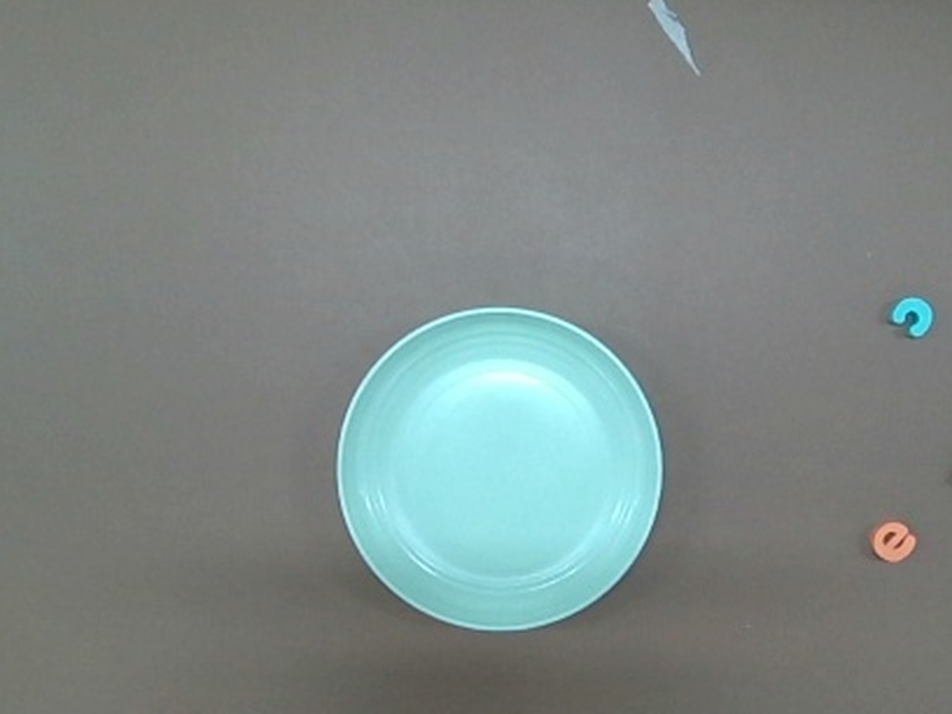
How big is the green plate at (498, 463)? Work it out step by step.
Actual size ≈ 19.6 cm
Edges: (339, 469), (661, 469)
Size in the image = 661 - 339 = 322 px
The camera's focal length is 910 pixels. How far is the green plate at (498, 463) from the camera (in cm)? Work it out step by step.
Distance = focal length · actual size / size in the image = 910 · 19.6 / 322 = 55.4 cm
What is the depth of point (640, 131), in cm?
56.0
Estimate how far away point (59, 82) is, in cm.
55.4
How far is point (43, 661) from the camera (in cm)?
58.0
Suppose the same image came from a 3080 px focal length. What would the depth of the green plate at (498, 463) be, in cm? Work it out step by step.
Distance = focal length · actual size / size in the image = 3080 · 19.6 / 322 = 187.5 cm
